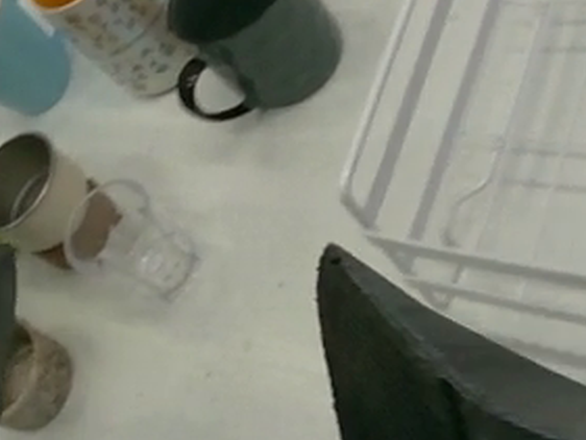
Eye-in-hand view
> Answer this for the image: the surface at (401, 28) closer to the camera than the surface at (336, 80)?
yep
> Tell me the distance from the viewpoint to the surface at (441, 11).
Close to 40.9 cm.
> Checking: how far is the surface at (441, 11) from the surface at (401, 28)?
It comes to 5.9 cm.
